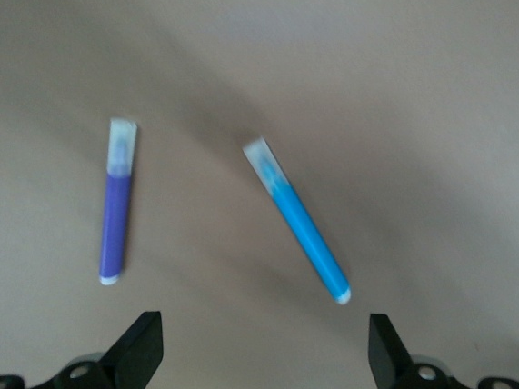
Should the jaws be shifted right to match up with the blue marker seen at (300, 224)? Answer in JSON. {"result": true}
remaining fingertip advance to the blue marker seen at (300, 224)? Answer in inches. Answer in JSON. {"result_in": 3.2}
